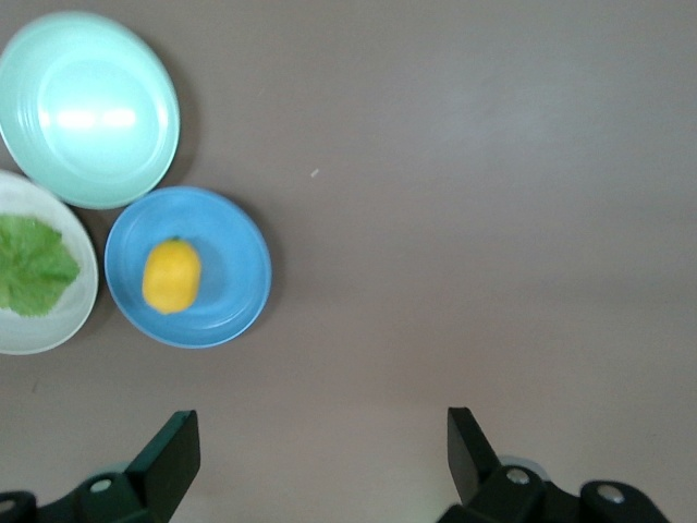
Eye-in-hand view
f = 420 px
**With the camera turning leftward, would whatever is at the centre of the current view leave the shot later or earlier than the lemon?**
earlier

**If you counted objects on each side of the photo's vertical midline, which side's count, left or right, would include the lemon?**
left

